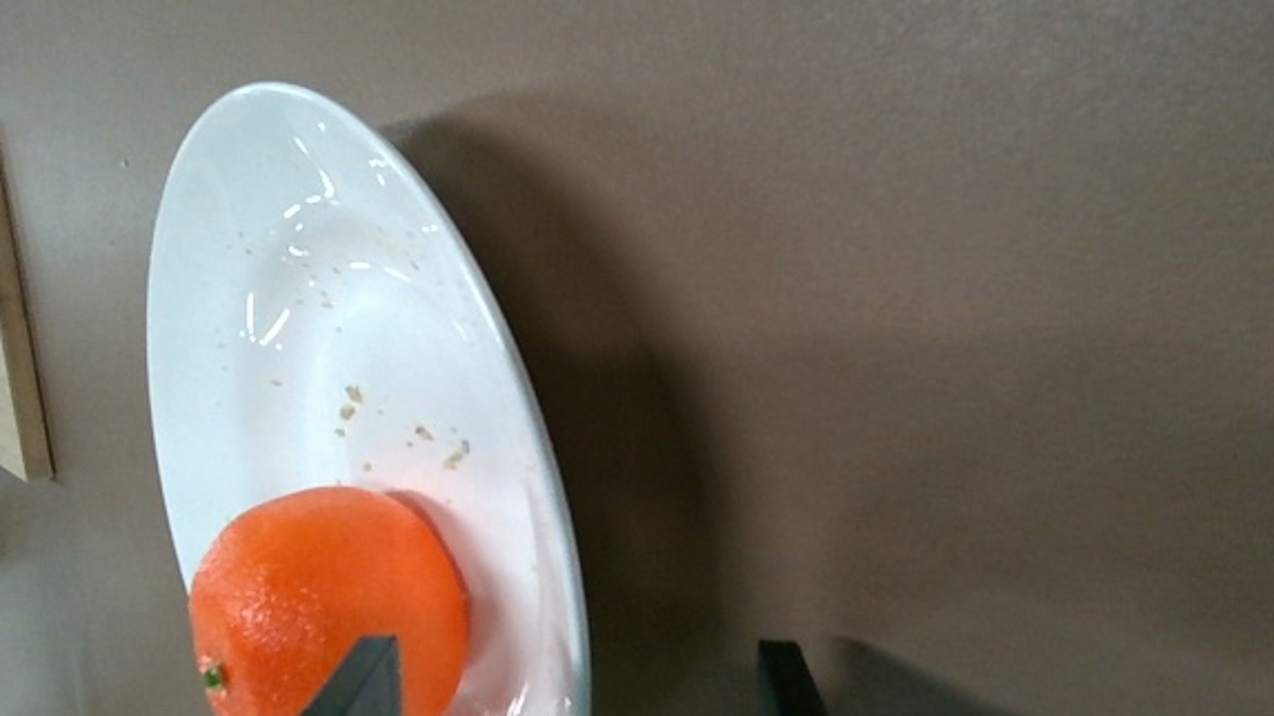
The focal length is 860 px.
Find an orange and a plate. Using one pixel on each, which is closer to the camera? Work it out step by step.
Orange: pixel (319, 568), depth ≈ 20.9 cm
Plate: pixel (334, 350), depth ≈ 26.7 cm
Depths: 20.9 < 26.7
Closer: orange
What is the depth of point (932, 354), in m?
0.139
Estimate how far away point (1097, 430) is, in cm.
12.3
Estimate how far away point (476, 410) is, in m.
0.215
